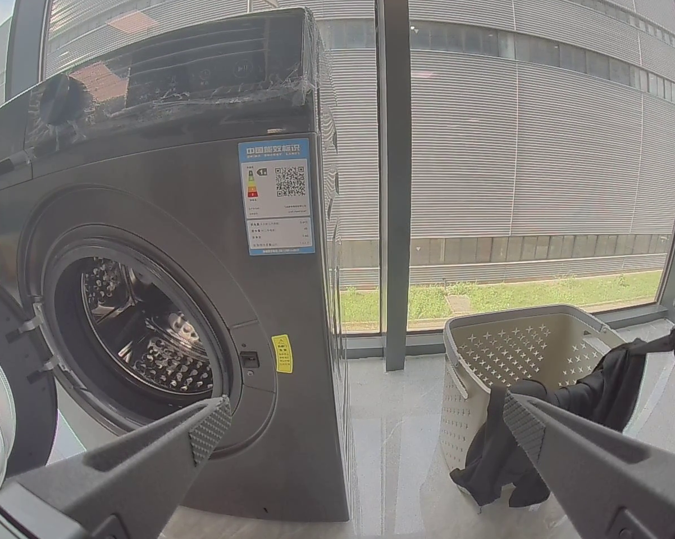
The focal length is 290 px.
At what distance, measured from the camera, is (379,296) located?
101.0cm

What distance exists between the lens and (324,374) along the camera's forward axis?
347mm

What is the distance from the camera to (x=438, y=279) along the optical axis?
1001 millimetres

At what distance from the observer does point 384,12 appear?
23.22 inches

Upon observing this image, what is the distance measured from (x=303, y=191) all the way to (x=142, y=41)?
24.0cm

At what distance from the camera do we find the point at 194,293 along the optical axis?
1.065 feet

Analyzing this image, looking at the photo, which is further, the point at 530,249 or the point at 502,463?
the point at 530,249

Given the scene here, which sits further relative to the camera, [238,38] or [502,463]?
[502,463]

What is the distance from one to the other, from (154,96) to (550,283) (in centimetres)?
129.5

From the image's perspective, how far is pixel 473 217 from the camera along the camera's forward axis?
89.8 centimetres

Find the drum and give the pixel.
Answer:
[137,328]

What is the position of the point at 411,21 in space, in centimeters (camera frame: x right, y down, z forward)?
(20.4, -72.4, 65.6)

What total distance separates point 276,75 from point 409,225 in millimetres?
639

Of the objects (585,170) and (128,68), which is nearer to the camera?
(128,68)

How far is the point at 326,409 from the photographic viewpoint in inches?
14.55

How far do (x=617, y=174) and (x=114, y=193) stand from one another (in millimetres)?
1449

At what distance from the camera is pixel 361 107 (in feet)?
2.564

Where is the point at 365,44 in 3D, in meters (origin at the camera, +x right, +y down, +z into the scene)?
(0.073, -0.669, 0.716)
